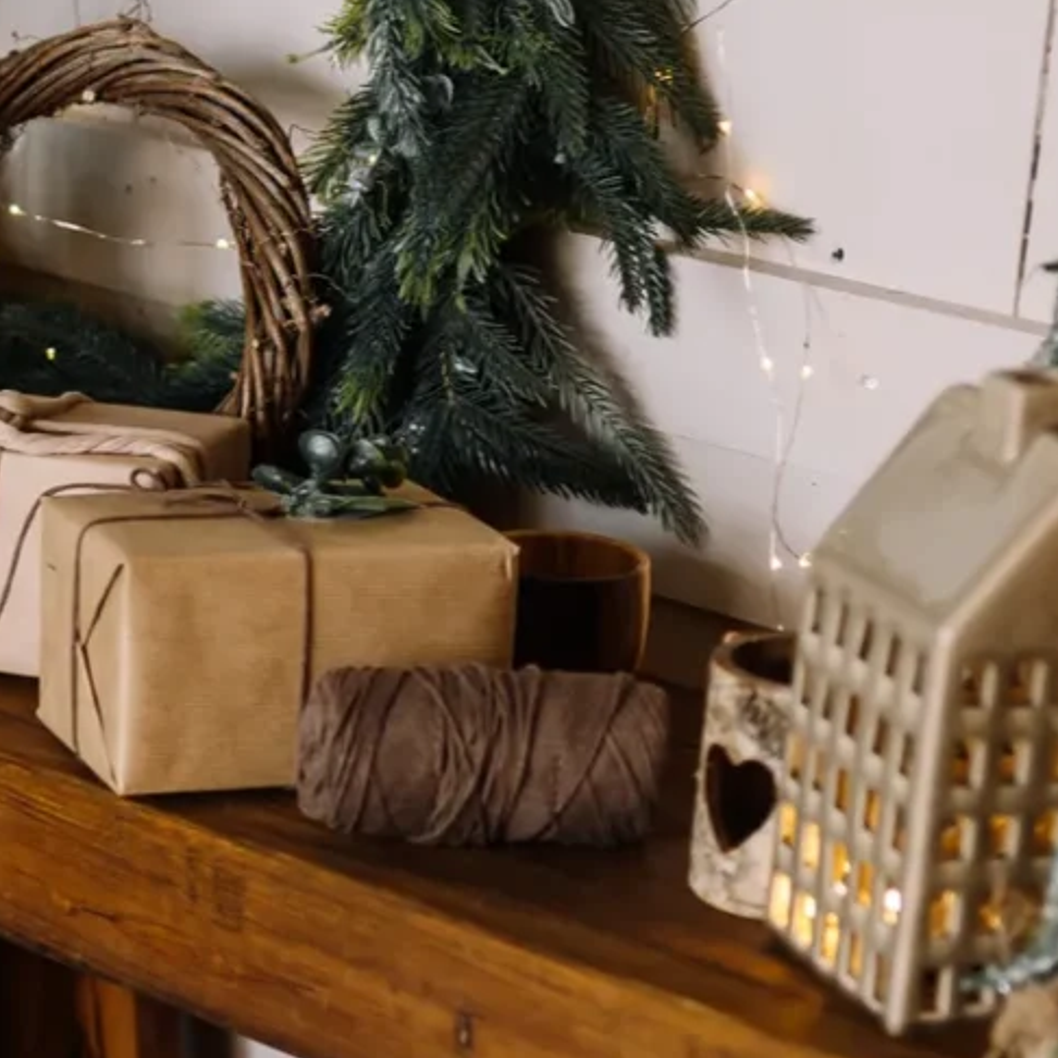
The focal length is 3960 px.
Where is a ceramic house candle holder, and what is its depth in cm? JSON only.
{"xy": [954, 695], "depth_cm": 151.7}
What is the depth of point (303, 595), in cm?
174.5
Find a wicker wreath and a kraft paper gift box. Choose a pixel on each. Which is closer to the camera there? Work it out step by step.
Wicker wreath: pixel (212, 125), depth ≈ 195.4 cm
Kraft paper gift box: pixel (238, 625), depth ≈ 174.3 cm
Depths: 174.3 < 195.4
Closer: kraft paper gift box
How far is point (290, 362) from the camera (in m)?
1.975
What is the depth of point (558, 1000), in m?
1.650
